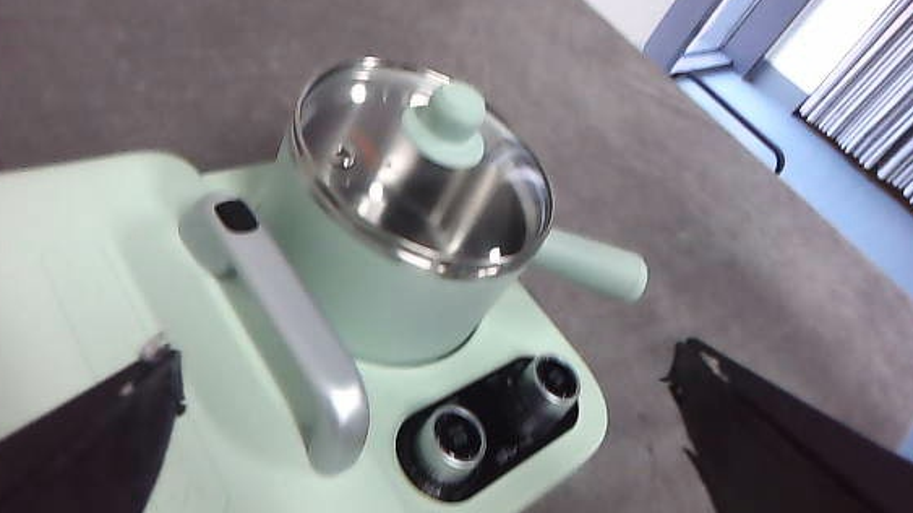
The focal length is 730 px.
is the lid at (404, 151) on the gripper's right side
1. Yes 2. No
2

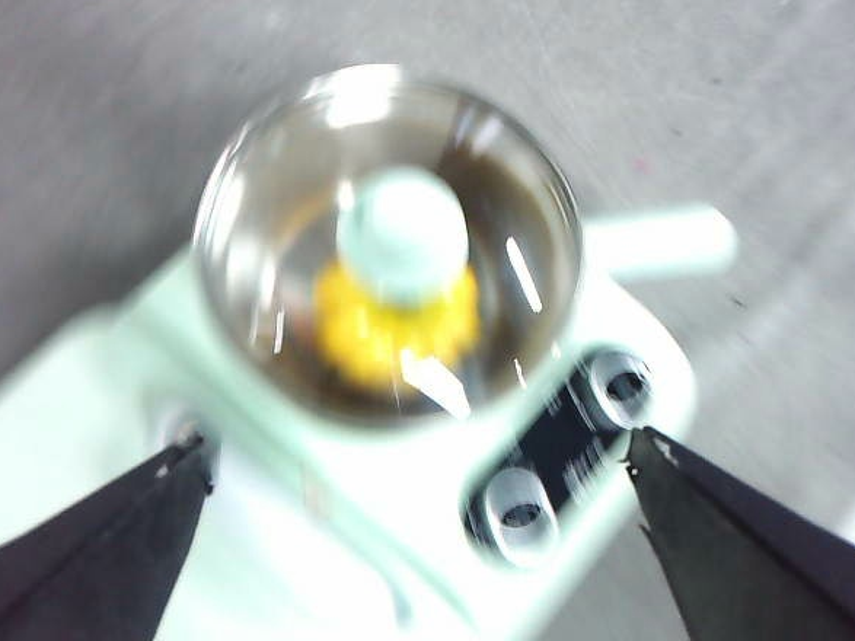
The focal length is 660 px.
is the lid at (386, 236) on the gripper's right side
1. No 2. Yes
1

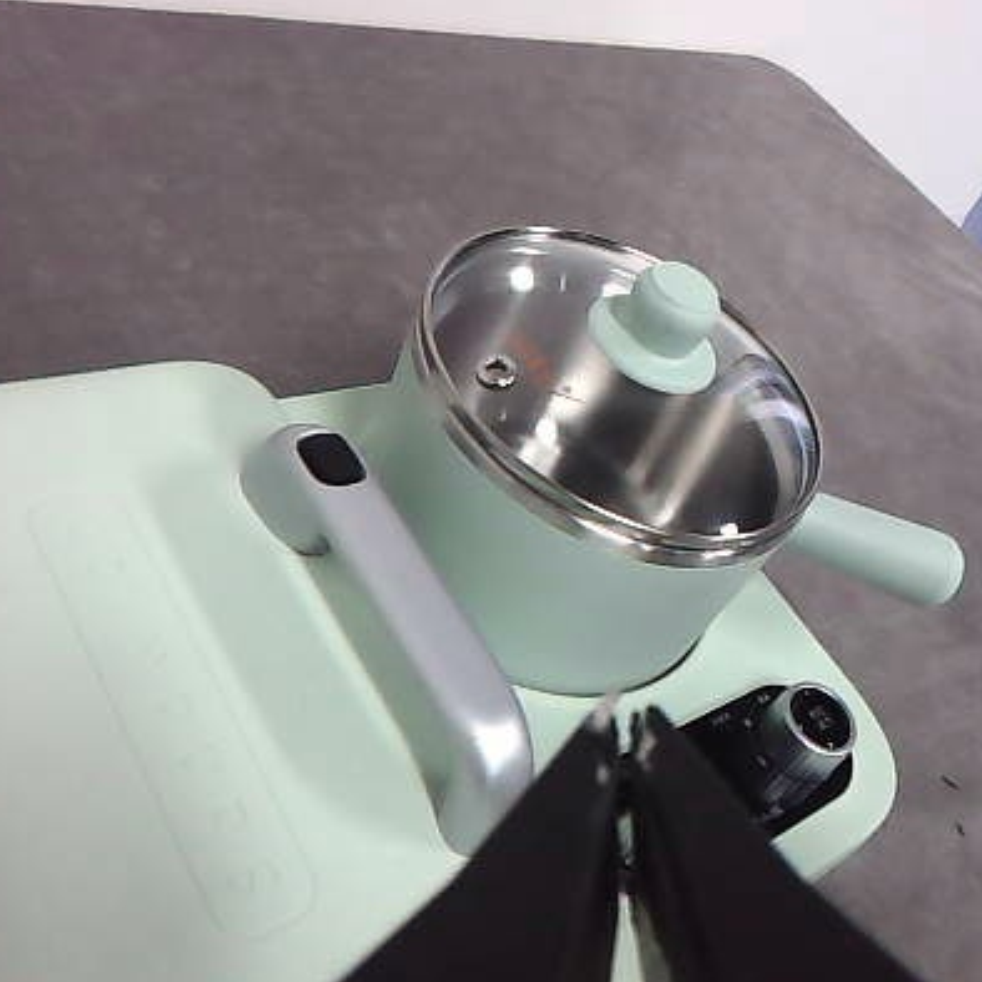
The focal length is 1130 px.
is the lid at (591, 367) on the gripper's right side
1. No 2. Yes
1

